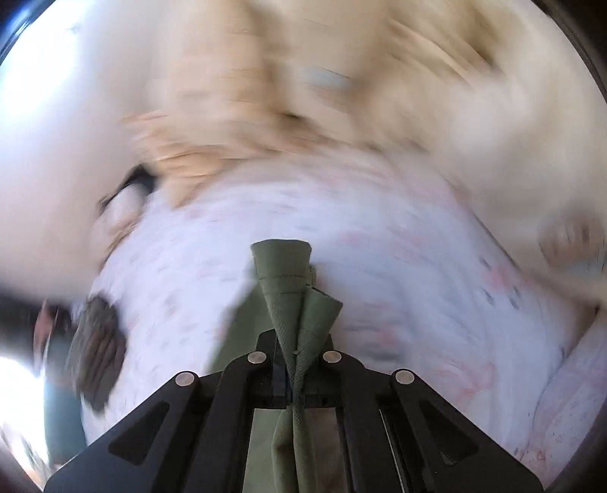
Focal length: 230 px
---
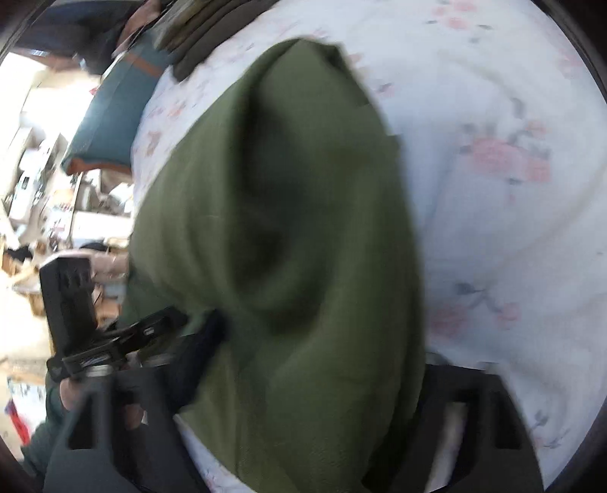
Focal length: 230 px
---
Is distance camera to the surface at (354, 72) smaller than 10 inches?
Yes
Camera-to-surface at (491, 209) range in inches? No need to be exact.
3 inches
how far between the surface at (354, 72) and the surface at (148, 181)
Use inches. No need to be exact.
17 inches
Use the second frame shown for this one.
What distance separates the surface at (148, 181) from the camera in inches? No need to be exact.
15 inches
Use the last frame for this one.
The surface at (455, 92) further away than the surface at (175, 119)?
No
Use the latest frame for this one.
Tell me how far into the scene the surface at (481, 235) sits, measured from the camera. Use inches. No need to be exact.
3 inches
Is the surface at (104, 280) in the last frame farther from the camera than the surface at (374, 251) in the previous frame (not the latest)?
Yes
